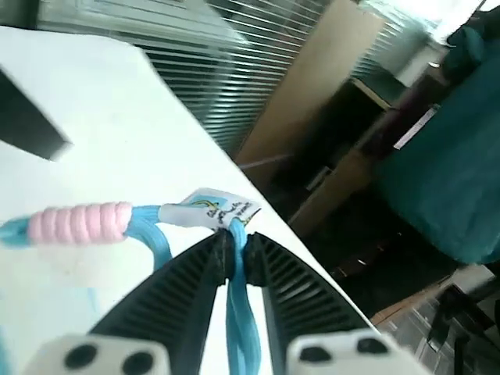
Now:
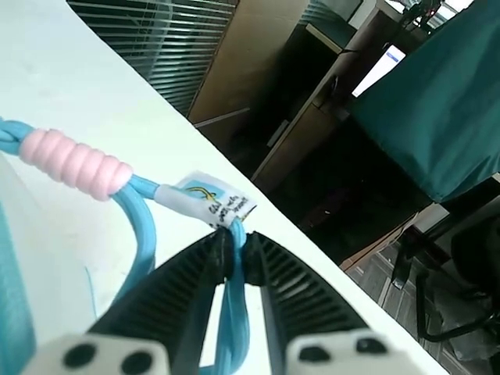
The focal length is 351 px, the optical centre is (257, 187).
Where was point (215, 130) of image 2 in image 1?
[256, 172]
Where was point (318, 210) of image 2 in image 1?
[352, 259]
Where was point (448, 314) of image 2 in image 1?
out of view
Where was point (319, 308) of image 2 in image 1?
on the gripper
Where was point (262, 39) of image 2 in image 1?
[310, 92]
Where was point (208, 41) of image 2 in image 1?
[262, 93]
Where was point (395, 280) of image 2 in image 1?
[431, 341]
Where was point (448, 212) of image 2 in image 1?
[492, 274]
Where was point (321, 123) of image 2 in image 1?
[362, 174]
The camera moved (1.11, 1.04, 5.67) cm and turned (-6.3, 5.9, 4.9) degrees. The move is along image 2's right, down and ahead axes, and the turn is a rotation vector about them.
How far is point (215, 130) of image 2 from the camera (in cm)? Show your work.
Same point in image 1: (256, 172)
Lens distortion: small
With the camera's turn undone = (256, 172) rotated by (6.3, -5.9, -4.9) degrees = (217, 135)
Disparity in y = 135 - 130 = 5 px, too small to triangulate
Estimated depth ≈ 173.8 cm
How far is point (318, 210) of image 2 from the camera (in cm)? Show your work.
Same point in image 1: (352, 259)
Lens distortion: small
With the camera's turn undone = (352, 259) rotated by (6.3, -5.9, -4.9) degrees = (317, 212)
Disparity in y = 212 - 210 = 2 px, too small to triangulate
Estimated depth ≈ 114.9 cm
